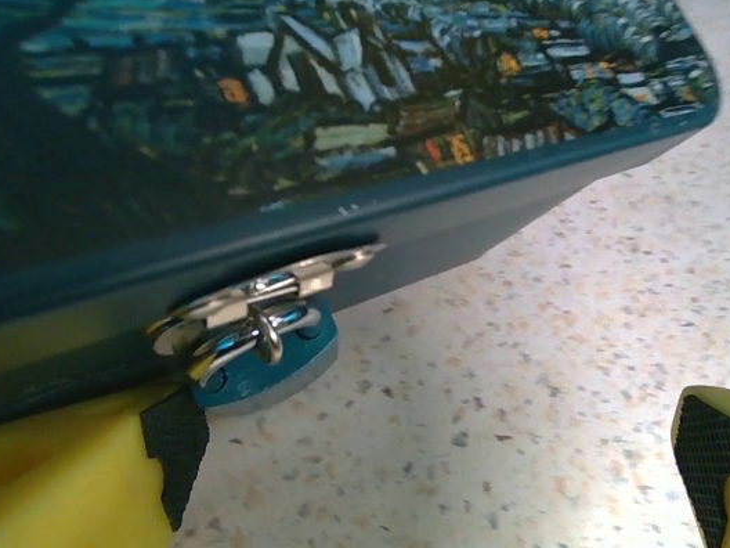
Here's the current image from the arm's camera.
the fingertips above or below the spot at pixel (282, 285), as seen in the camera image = below
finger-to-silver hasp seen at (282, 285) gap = 4.2cm
